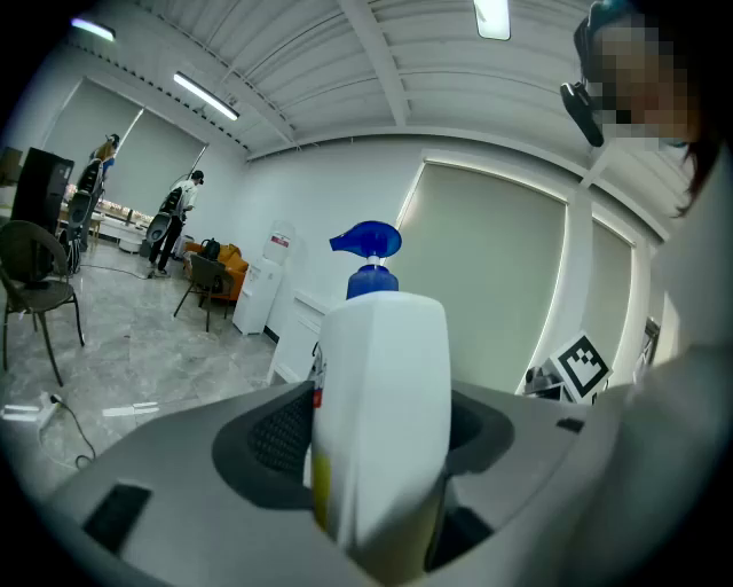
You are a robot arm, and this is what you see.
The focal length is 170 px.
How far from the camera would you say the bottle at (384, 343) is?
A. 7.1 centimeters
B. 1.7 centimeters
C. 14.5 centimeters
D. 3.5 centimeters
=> A.
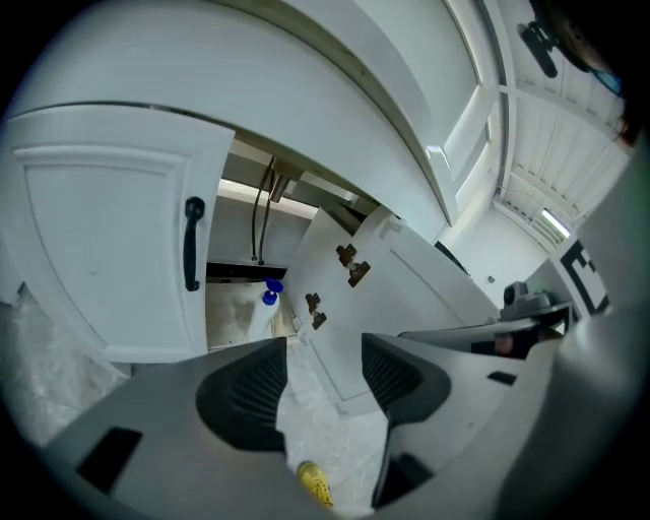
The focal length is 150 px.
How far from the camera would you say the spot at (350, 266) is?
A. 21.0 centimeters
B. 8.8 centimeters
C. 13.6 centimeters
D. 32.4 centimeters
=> D.
